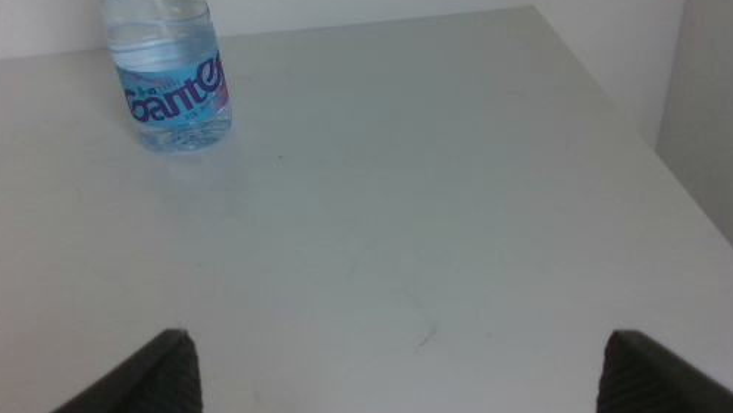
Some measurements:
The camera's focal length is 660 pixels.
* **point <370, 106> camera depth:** 503 mm
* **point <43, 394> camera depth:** 290 mm
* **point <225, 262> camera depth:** 359 mm
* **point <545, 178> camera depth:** 410 mm
